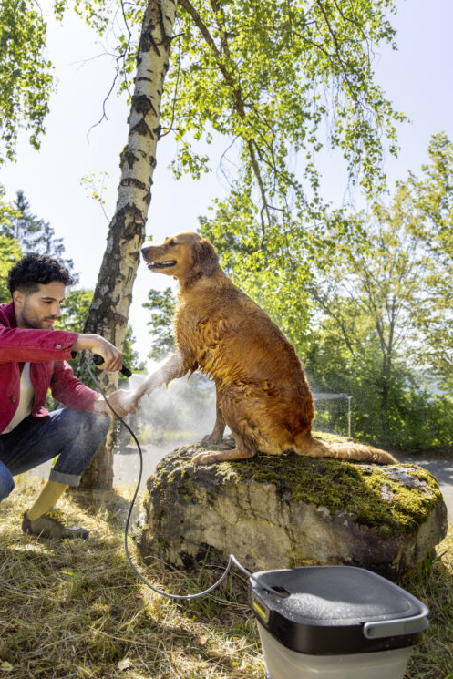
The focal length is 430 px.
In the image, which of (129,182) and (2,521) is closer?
(2,521)

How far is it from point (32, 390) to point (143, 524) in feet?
3.91

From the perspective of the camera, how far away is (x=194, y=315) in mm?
3054

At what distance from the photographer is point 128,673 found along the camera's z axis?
168 centimetres

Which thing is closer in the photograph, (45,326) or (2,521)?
(45,326)

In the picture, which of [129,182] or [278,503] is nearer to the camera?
[278,503]

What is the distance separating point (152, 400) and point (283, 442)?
7127mm

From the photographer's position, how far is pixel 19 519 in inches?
136

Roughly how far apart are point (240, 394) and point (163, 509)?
88cm

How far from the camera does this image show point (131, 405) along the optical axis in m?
2.77

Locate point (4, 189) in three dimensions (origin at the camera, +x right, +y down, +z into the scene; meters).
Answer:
(-15.72, -10.58, 30.79)

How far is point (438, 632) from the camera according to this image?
2.05 metres

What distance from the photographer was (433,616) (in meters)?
2.17

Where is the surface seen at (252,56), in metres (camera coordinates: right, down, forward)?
(0.41, -4.63, 7.29)

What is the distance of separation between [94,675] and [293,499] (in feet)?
3.93

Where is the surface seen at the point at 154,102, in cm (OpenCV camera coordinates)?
(-74, -242, 452)

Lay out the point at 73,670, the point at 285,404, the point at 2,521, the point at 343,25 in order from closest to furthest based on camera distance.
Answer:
the point at 73,670 < the point at 285,404 < the point at 2,521 < the point at 343,25

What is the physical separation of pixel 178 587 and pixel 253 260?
5929 millimetres

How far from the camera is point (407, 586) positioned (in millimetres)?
2329

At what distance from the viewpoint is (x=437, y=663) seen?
1.82 meters

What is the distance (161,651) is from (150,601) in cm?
42

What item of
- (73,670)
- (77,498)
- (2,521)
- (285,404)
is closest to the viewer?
(73,670)

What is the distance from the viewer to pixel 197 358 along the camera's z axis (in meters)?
3.05
